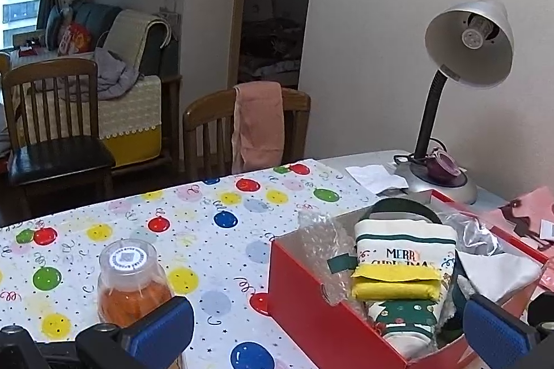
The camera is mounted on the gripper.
Q1. Does the desk lamp fall inside the right half of the frame?
A1. yes

Q2. If I push the desk lamp from its left side, will it move toward the centre or away from the centre of the photo?
A2. away from the centre

